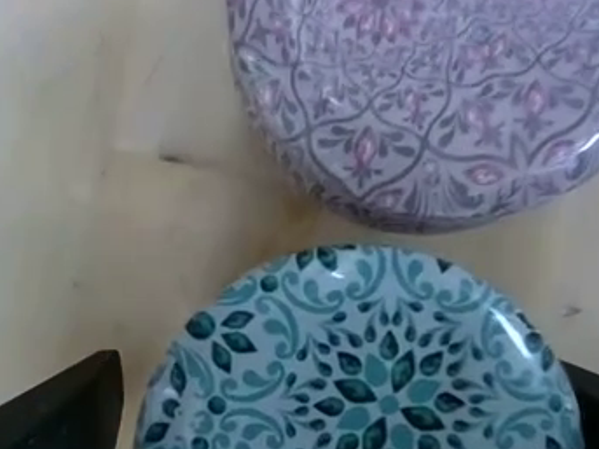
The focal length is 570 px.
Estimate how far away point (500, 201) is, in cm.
7.4
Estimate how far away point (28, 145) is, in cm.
11.2
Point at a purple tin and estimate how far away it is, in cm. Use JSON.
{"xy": [460, 86], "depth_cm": 7.2}
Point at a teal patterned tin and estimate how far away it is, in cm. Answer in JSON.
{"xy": [353, 427], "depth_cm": 7.3}
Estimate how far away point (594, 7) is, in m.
0.071
